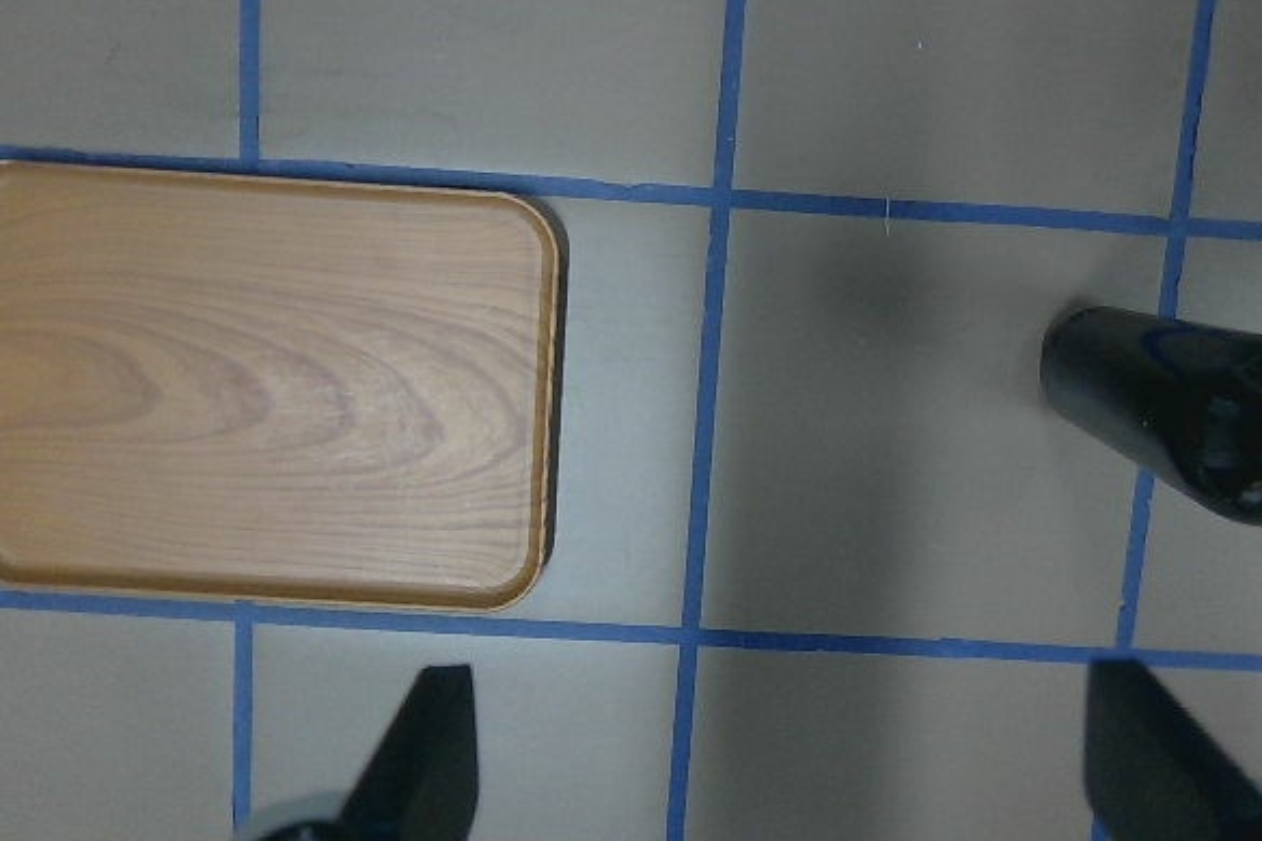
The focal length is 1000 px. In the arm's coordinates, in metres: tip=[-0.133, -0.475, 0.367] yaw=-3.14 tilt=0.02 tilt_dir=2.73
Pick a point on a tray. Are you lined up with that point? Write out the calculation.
Tray: pixel (281, 387)
Spot straight below the gripper: (706, 355)
Offset right in the image ~ -0.223 m
Offset up in the image ~ -0.014 m
Image right, in the arm's axes = (cos(yaw), sin(yaw)) = (cos(-3.14), sin(-3.14)) = (-1.000, -0.002)
Image up, in the arm's axes = (-sin(yaw), cos(yaw)) = (0.002, -1.000)
Move = offset right * image right + offset up * image up = -0.223 * (-1.000, -0.002) + (-0.014) * (0.002, -1.000) = (0.223, 0.014) m
Target = tip + move = (-0.133, -0.475) + (0.223, 0.014) = (0.090, -0.461) m
Distance to move = sqrt(0.223**2 + 0.014**2) = 0.223 m
Lined up (within 0.02 m)? 0.223 >= 0.02, so no
